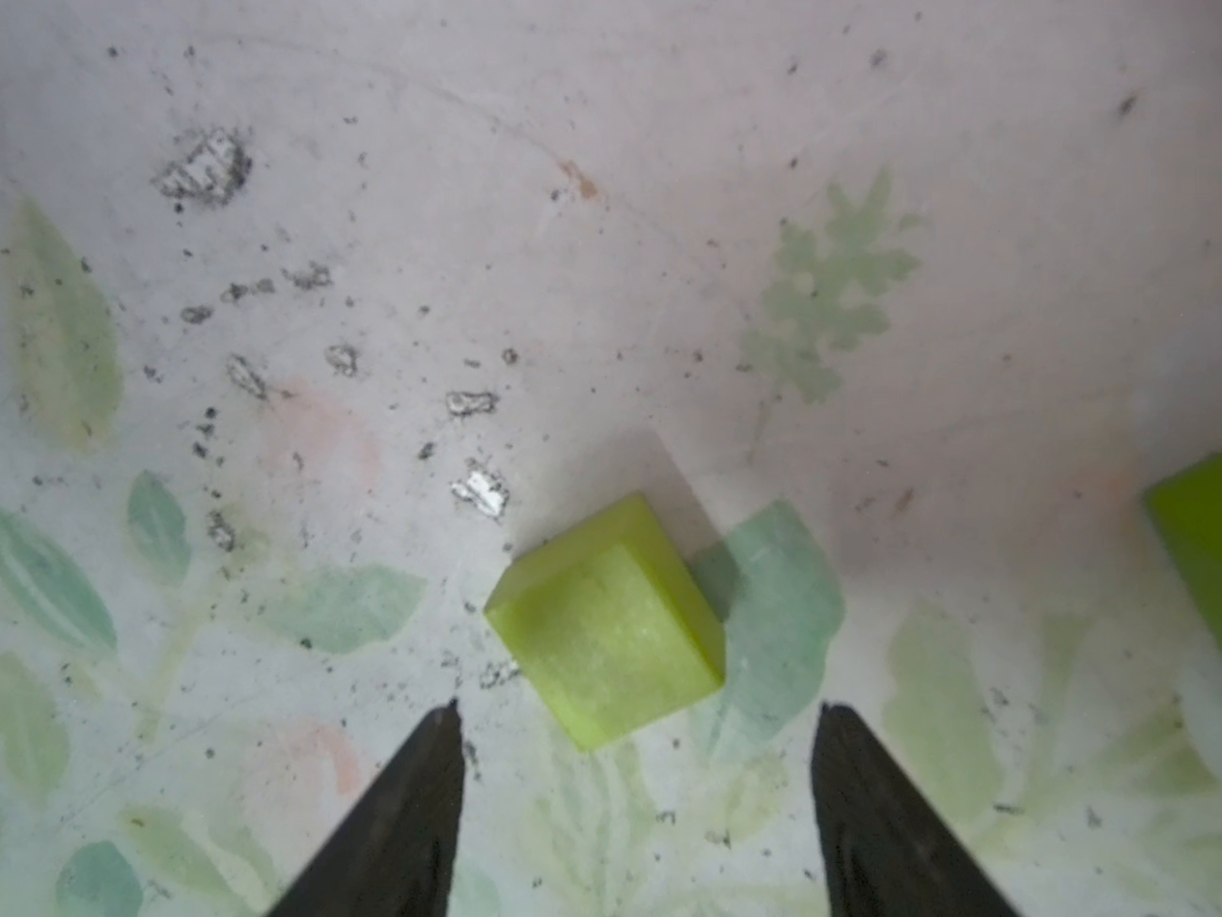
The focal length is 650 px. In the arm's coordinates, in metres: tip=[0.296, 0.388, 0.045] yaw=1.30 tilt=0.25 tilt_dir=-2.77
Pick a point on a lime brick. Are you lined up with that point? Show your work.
Lime brick: at (606, 623)
Spot straight below the gripper: (644, 678)
Gap right in the image: about -0.006 m
Gap up in the image: about 0.009 m
Image right, in the arm's axes = (cos(yaw), sin(yaw)) = (cos(1.30), sin(1.30)) = (0.267, 0.964)
Image up, in the arm's axes = (-sin(yaw), cos(yaw)) = (-0.964, 0.267)
Move = gap right * image right + gap up * image up = -0.006 * (0.267, 0.964) + 0.009 * (-0.964, 0.267) = (-0.010, -0.003) m
Target = tip + move = (0.296, 0.388) + (-0.010, -0.003) = (0.286, 0.385) m
Length of the move = sqrt((-0.010)^2 + (-0.003)^2) = 0.010 m
Lined up (within 0.02 m)? 0.010 < 0.02, so yes
